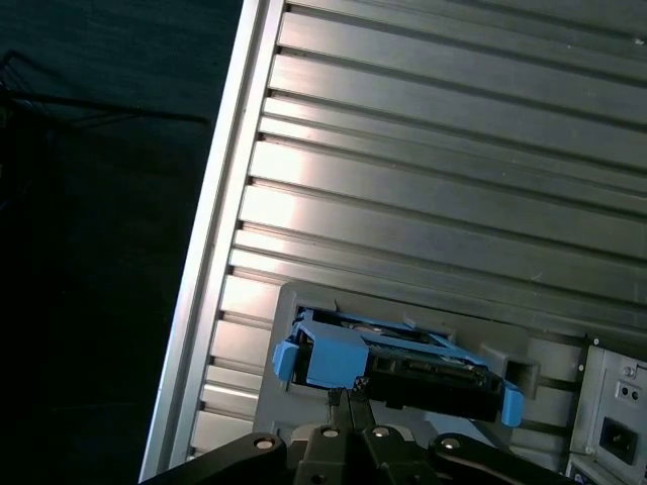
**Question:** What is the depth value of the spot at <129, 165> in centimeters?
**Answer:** about 114.6 cm

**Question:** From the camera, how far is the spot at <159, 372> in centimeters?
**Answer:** about 112.4 cm

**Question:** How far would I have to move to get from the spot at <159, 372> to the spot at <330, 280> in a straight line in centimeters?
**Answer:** about 96.7 cm

